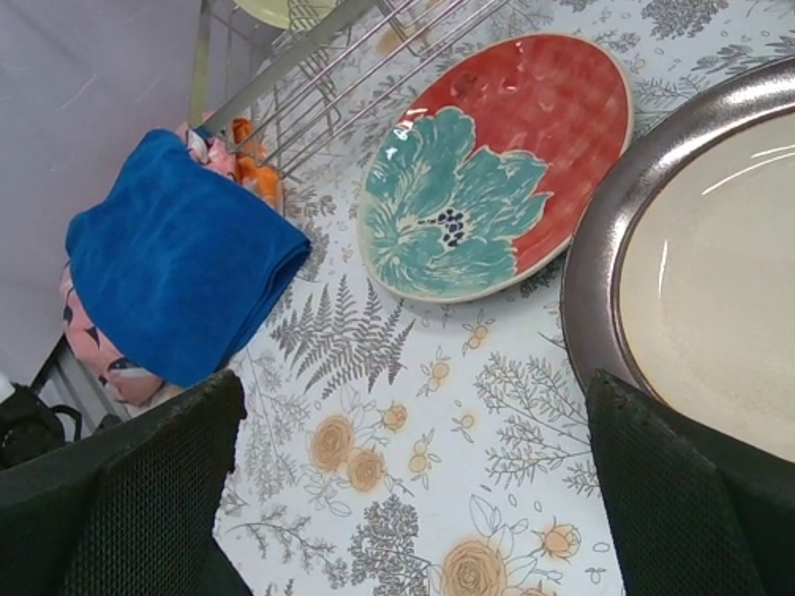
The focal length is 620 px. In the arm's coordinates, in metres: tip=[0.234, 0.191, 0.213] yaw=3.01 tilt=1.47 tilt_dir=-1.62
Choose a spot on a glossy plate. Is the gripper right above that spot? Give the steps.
Glossy plate: at (478, 185)
Going straight down, the gripper lands at: (670, 533)
Error right in the image ≈ -0.080 m
Error up in the image ≈ 0.244 m
Image right, in the arm's axes = (cos(yaw), sin(yaw)) = (cos(3.01), sin(3.01)) = (-0.991, 0.131)
Image up, in the arm's axes = (-sin(yaw), cos(yaw)) = (-0.131, -0.991)
Move = error right * image right + error up * image up = -0.080 * (-0.991, 0.131) + 0.244 * (-0.131, -0.991) = (0.047, -0.252) m
New position = tip + move = (0.234, 0.191) + (0.047, -0.252) = (0.281, -0.061) m
Distance to move = sqrt(0.047^2 + (-0.252)^2) = 0.256 m
Lined up (within 0.02 m)? 0.256 >= 0.02, so no
